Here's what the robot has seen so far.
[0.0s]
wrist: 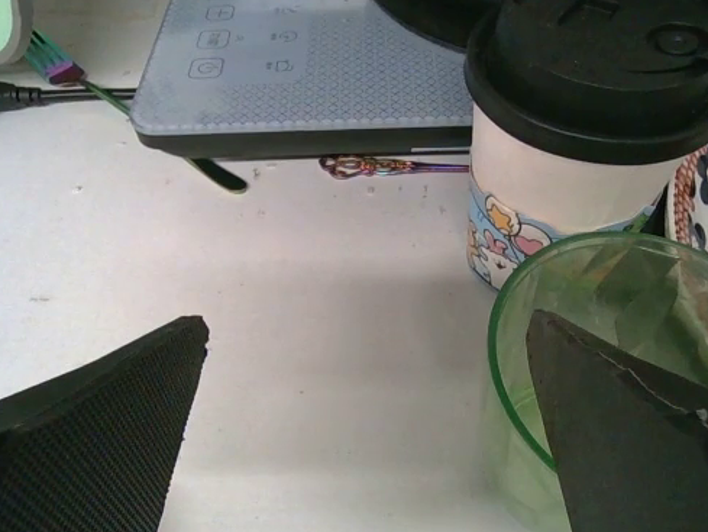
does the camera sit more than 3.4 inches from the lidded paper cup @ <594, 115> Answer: yes
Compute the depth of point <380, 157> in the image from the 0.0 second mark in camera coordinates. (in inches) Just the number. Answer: 12
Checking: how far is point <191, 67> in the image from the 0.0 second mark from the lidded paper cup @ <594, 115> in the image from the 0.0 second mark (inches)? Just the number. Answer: 8
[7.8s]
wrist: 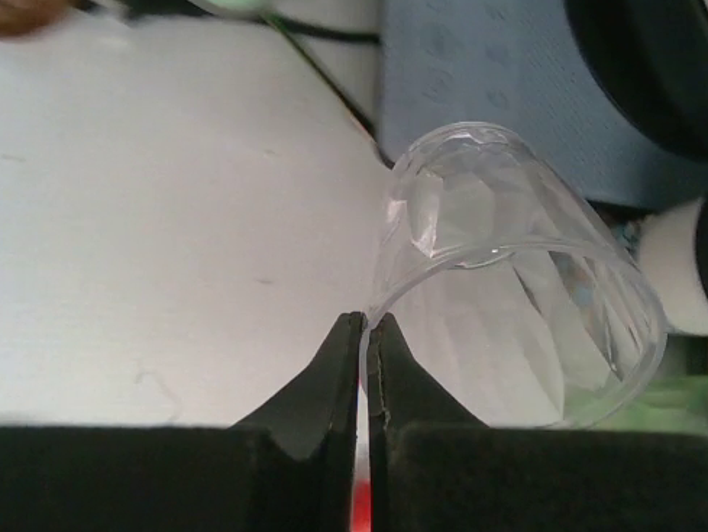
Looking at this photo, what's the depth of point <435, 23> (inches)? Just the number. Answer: 12
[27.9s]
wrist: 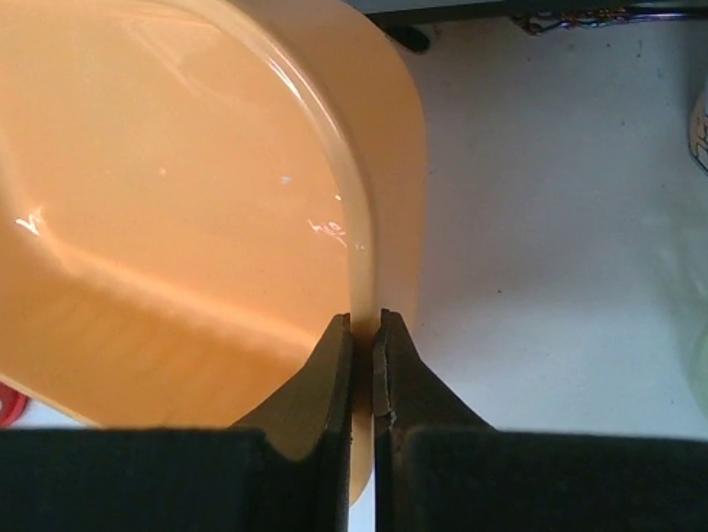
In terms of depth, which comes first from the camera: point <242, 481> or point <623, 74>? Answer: point <242, 481>
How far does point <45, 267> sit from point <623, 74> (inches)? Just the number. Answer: 11
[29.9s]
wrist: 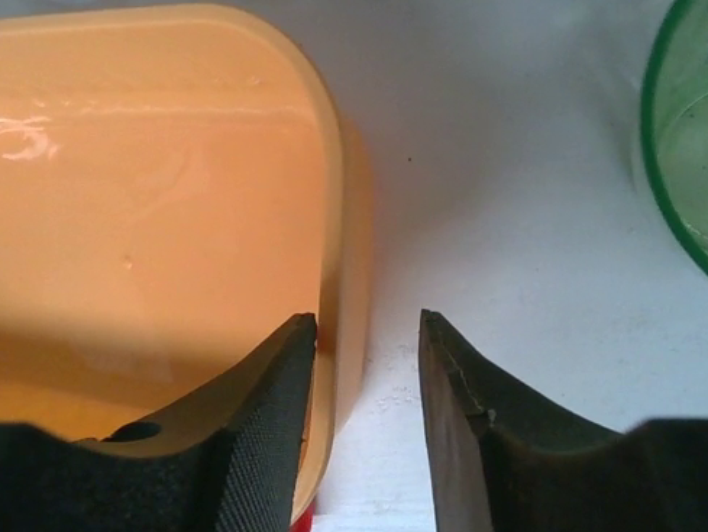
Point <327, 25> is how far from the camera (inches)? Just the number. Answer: 9
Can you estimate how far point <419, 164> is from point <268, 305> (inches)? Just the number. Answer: 3
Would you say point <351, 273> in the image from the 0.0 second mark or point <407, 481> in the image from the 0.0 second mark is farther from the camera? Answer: point <351, 273> in the image from the 0.0 second mark
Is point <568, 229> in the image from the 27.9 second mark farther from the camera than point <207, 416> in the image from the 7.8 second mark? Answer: no
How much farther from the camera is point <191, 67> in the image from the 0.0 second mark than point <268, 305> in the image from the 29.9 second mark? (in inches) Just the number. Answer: 3
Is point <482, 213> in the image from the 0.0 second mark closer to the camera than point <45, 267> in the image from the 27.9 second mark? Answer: yes
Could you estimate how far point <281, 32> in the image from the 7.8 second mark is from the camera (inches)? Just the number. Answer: 13
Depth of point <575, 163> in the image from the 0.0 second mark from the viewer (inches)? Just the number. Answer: 7
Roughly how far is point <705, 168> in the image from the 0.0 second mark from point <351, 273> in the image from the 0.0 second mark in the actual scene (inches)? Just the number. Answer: 6
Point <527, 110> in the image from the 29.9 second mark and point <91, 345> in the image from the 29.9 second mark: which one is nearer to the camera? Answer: point <527, 110> in the image from the 29.9 second mark
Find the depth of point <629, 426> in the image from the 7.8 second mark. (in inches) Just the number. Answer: 12
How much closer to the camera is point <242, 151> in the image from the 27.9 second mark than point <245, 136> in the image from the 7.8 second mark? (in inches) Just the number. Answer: 5
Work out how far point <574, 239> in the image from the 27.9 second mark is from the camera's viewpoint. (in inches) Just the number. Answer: 10
